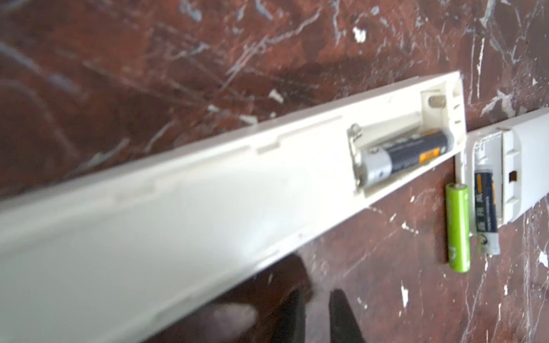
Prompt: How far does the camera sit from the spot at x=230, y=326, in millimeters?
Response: 91 mm

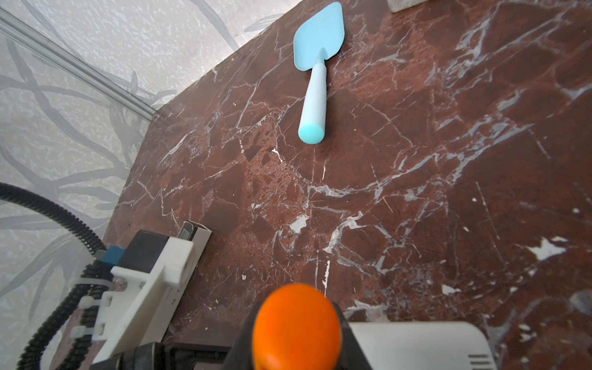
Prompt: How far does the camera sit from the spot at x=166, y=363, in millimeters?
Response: 128 mm

